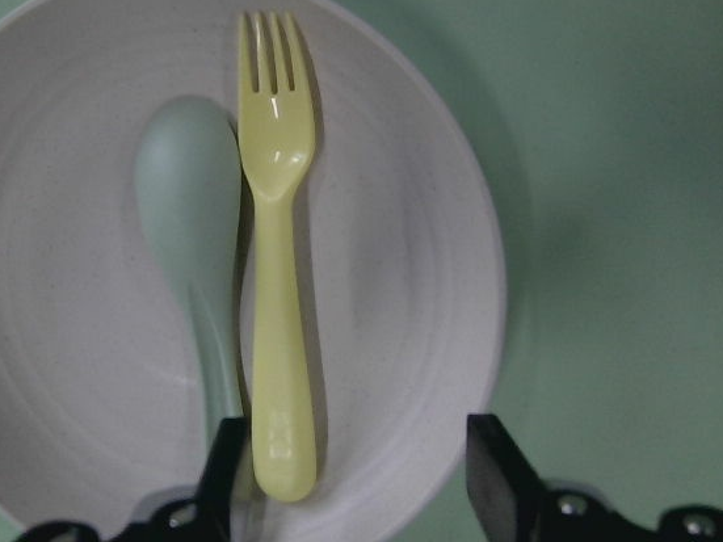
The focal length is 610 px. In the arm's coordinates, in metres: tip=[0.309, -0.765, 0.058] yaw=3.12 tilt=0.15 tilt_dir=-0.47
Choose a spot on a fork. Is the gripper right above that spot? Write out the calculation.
Fork: at (276, 116)
Where the gripper would land: (367, 393)
Offset right in the picture ≈ -0.026 m
Offset up in the picture ≈ 0.092 m
Picture right, in the arm's axes = (cos(yaw), sin(yaw)) = (cos(3.12), sin(3.12)) = (-1.000, 0.022)
Picture up, in the arm's axes = (-sin(yaw), cos(yaw)) = (-0.022, -1.000)
Move = offset right × picture right + offset up × picture up = -0.026 × (-1.000, 0.022) + 0.092 × (-0.022, -1.000) = (0.024, -0.093) m
New position = tip + move = (0.309, -0.765) + (0.024, -0.093) = (0.333, -0.858) m
Distance to move = √(0.024² + (-0.093)²) = 0.096 m
Lined up (within 0.02 m)? 0.096 ≥ 0.02, so no
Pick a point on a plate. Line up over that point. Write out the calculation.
Plate: at (49, 348)
Where the gripper would land: (367, 393)
Offset right in the picture ≈ -0.115 m
Offset up in the picture ≈ 0.015 m
Picture right, in the arm's axes = (cos(yaw), sin(yaw)) = (cos(3.12), sin(3.12)) = (-1.000, 0.022)
Picture up, in the arm's axes = (-sin(yaw), cos(yaw)) = (-0.022, -1.000)
Move = offset right × picture right + offset up × picture up = -0.115 × (-1.000, 0.022) + 0.015 × (-0.022, -1.000) = (0.115, -0.018) m
New position = tip + move = (0.309, -0.765) + (0.115, -0.018) = (0.424, -0.783) m
Distance to move = √(0.115² + (-0.018)²) = 0.116 m
Lined up before the move (within 0.02 m)? 0.116 ≥ 0.02, so no
